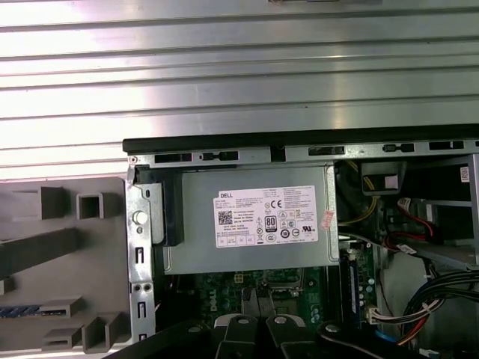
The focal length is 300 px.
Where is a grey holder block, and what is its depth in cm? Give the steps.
Pixel: (102, 332)
Endpoints: (82, 334), (124, 331)
Span in the image = √((124 − 82)² + (334 − 331)²) = 42 px
Real span ≈ 5.0 cm
Depth = focal length × real span ÷ span in the image = 300 × 5.0 ÷ 42 = 35.7 cm
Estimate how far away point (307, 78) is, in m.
0.39
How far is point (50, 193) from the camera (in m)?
0.35
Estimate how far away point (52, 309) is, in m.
0.35
